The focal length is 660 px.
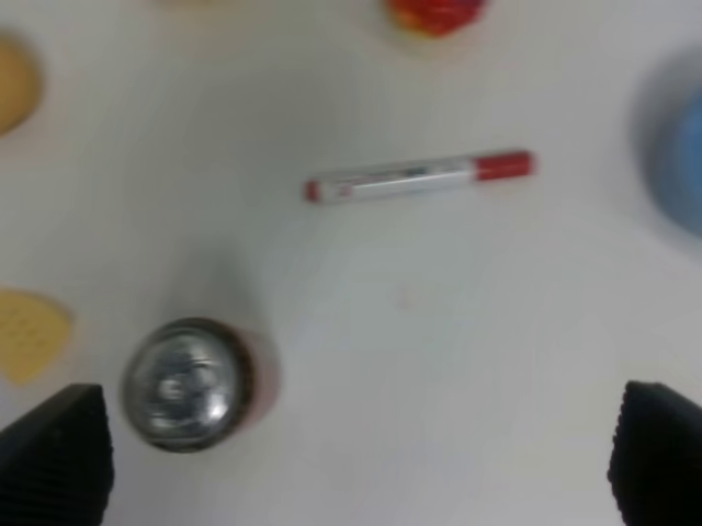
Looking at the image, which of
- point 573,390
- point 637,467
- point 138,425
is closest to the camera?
point 637,467

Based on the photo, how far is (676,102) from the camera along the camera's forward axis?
42.2cm

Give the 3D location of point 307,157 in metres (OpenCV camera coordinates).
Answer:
(-0.026, -0.071, 0.426)

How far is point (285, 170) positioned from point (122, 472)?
0.214m

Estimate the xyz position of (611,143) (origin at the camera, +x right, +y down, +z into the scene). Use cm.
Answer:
(16.7, -7.9, 42.3)

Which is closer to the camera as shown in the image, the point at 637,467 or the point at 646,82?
the point at 637,467

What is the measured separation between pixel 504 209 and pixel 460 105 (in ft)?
0.241

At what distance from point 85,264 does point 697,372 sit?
0.385 metres

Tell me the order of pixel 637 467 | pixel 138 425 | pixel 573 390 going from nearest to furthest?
pixel 637 467 → pixel 138 425 → pixel 573 390

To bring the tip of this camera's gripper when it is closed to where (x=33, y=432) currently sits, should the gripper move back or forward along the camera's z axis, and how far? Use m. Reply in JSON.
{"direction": "back", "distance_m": 0.024}

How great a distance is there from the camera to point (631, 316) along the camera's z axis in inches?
16.16

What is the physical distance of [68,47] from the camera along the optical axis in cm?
44.0

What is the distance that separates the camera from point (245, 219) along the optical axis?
1.389ft

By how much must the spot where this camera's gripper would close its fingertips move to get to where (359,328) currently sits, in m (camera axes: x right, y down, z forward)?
(0.002, 0.008, 0.295)

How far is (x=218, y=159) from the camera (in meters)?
0.428

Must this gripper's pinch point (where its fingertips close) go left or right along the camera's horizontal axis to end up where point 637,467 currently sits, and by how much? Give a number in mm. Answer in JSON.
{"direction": "right", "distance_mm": 44}

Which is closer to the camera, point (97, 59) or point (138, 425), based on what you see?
point (138, 425)

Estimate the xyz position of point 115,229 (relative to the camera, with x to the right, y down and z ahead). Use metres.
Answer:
(-0.149, -0.024, 0.425)

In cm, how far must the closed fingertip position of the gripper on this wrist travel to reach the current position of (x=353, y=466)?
30.0

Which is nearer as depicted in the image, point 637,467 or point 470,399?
point 637,467

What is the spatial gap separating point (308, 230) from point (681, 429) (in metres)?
0.334

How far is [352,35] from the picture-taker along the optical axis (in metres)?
0.434

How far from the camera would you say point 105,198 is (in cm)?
42.8

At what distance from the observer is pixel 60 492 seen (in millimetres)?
98

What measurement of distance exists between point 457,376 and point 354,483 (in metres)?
0.091

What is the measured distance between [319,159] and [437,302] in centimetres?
11.9

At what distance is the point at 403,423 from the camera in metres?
0.408
